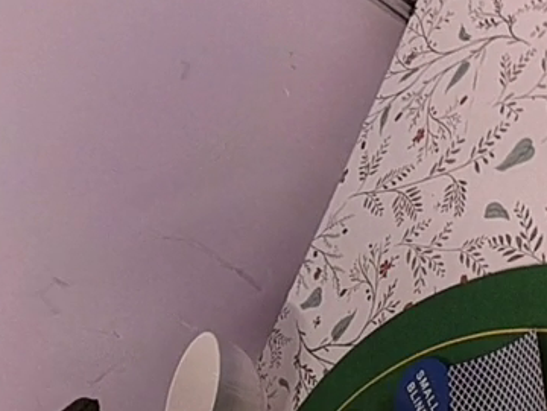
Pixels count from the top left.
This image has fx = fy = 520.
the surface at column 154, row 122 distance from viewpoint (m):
0.501
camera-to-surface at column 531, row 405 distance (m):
0.218
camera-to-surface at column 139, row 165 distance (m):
0.502
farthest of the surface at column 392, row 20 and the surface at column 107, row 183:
surface at column 392, row 20
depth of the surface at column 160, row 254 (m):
0.520
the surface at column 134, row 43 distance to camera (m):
0.483
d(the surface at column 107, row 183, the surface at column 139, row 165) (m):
0.037
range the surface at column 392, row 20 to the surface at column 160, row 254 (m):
0.374
